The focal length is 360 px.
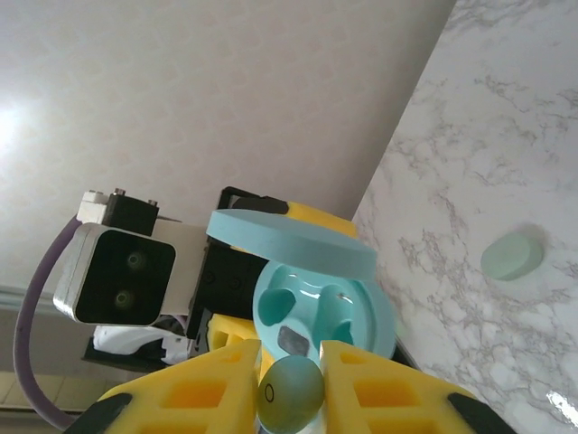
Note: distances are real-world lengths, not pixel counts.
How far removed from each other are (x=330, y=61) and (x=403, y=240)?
1.153ft

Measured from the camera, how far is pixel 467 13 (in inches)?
22.40

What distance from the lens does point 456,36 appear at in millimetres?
577

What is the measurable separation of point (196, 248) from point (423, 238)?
42.0 centimetres

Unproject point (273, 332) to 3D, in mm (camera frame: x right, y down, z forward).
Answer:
(-6, 41, 130)

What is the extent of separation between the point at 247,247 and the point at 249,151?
61.0 cm

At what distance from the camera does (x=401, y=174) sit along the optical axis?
62.4cm

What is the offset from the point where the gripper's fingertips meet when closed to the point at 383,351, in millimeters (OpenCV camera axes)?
(27, 3, 10)

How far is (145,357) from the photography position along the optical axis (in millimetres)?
495

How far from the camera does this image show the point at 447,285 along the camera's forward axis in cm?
47.0

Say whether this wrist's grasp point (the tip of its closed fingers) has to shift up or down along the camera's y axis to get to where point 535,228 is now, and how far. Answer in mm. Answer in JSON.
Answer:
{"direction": "up", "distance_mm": 26}

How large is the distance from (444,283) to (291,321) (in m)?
0.41

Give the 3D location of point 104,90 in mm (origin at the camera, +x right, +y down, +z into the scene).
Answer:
(-301, -210, 576)

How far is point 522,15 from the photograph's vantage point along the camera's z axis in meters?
0.47

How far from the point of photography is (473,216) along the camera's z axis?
1.502 feet

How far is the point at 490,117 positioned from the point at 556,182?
0.463ft

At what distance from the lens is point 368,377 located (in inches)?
2.76

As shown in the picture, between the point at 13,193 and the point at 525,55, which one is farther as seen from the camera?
the point at 13,193

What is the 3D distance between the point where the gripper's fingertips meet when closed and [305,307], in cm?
3.0

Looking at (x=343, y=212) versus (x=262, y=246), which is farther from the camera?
(x=343, y=212)

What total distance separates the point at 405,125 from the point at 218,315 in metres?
0.58

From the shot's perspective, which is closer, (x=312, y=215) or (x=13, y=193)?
(x=312, y=215)

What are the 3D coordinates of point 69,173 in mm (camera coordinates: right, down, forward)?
(-383, -81, 616)

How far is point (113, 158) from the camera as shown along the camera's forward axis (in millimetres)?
625

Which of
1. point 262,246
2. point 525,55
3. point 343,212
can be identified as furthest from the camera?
point 343,212

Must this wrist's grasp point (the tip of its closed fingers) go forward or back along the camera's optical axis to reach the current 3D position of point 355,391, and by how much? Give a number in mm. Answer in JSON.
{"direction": "back", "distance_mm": 28}

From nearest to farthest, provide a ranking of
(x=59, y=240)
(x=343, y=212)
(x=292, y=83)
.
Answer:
1. (x=59, y=240)
2. (x=292, y=83)
3. (x=343, y=212)
